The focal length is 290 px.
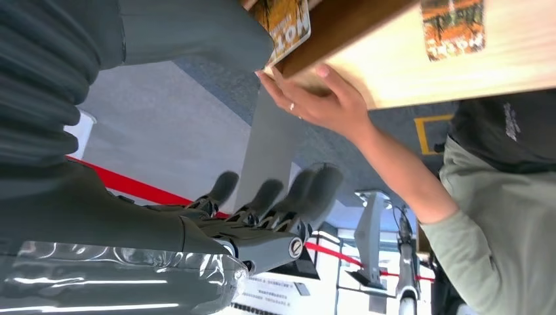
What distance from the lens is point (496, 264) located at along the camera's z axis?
492 mm

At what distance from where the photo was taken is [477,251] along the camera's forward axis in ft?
1.614

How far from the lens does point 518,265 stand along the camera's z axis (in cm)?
48.3

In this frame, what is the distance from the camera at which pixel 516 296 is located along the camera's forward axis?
472mm

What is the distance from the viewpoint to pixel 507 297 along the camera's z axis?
476 millimetres

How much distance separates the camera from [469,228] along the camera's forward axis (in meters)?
0.496

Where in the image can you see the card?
[289, 21]
